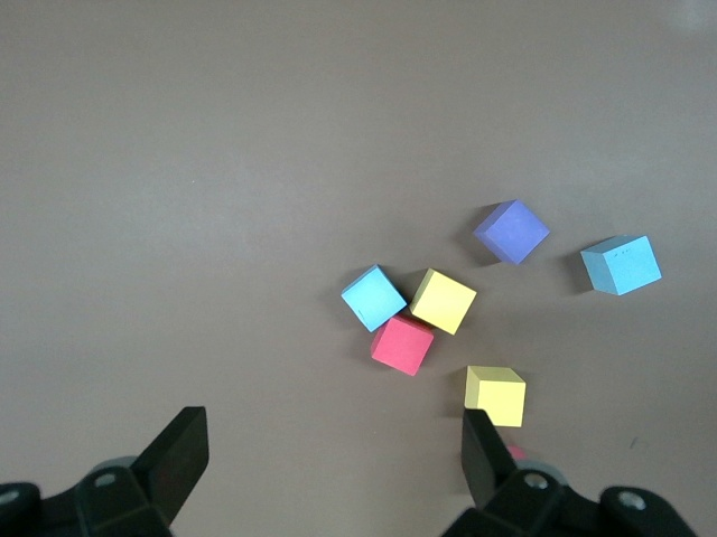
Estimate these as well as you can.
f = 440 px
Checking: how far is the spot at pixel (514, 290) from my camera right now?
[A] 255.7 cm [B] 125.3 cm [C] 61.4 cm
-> [C]
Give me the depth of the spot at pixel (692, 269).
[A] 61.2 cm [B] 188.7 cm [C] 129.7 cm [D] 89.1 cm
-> [A]
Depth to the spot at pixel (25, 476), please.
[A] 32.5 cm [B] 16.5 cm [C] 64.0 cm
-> [C]
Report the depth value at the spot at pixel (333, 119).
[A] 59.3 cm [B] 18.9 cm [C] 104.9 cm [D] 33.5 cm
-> [A]
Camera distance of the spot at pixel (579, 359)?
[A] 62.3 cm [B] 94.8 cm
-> [A]
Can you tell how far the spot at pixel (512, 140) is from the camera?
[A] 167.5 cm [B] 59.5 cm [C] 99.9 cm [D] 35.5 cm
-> [B]
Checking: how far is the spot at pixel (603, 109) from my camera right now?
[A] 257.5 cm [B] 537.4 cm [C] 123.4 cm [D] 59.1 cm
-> [D]
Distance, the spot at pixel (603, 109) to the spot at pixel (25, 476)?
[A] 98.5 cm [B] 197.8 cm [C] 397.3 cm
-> [A]
